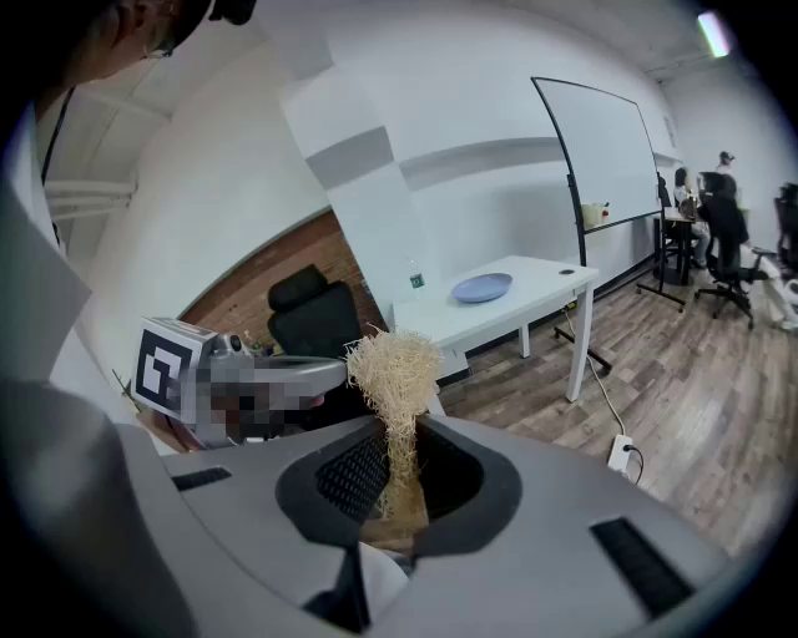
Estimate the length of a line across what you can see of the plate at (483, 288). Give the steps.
Physical size: about 25.7 cm
Edges: (451, 296), (512, 281)
Size in the image = sqrt((512 - 451)^2 + (296 - 281)^2) = 63 px
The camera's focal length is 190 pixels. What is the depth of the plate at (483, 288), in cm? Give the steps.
Depth = focal length * physical size / size in the image = 190 * 25.7 / 63 = 77.5 cm
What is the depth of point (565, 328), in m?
1.406
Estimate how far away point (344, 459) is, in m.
0.063
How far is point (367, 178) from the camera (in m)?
0.867
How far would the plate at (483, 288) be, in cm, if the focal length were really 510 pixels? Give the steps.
Depth = focal length * physical size / size in the image = 510 * 25.7 / 63 = 208.0 cm
